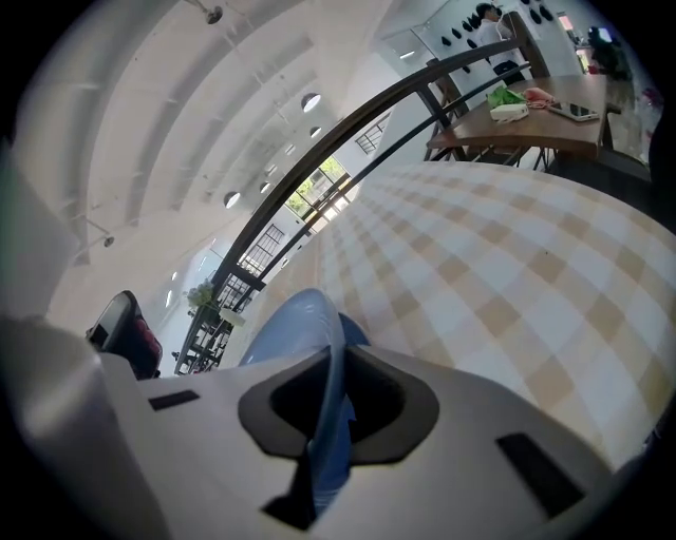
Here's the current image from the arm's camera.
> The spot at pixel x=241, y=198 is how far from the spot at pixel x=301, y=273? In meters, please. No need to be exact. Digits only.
7.76
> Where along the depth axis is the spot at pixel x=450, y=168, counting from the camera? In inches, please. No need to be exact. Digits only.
11
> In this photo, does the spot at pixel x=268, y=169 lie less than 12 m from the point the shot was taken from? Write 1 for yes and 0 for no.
1
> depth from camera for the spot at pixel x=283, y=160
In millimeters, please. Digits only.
5411
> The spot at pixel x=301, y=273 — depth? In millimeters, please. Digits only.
514
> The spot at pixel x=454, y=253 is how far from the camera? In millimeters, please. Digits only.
172
